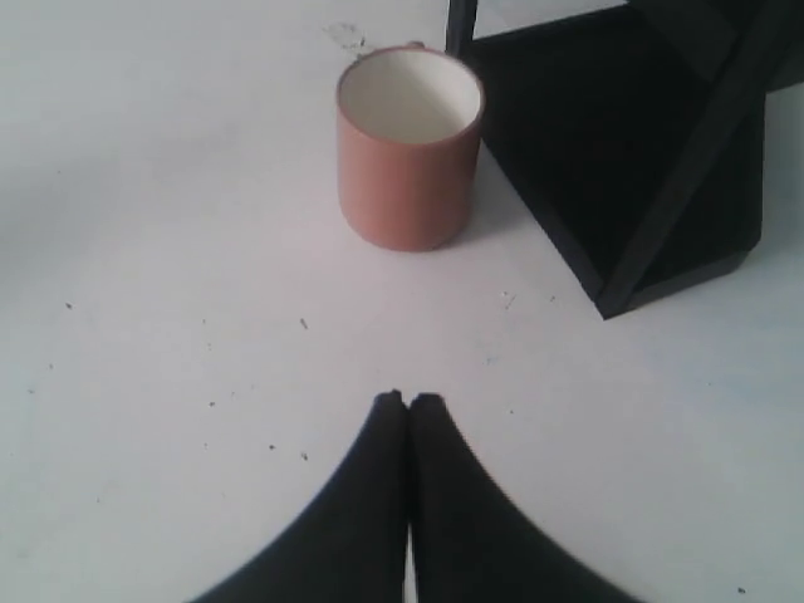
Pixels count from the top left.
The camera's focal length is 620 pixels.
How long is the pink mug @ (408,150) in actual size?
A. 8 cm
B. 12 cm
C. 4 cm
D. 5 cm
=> B
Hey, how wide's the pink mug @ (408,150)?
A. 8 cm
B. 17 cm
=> A
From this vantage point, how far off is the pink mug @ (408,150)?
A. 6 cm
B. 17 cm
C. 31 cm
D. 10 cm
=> C
